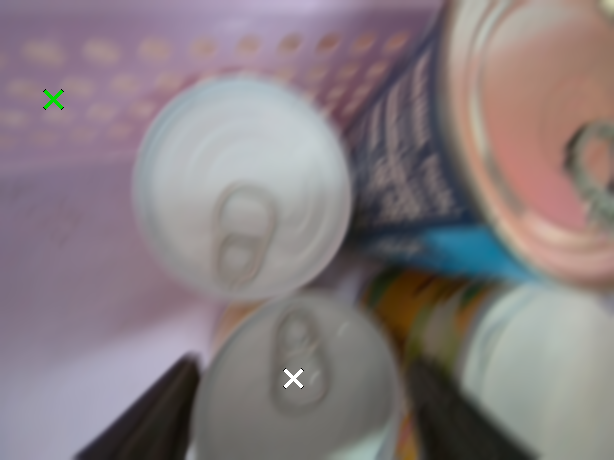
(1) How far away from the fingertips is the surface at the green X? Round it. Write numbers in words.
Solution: Five inches.
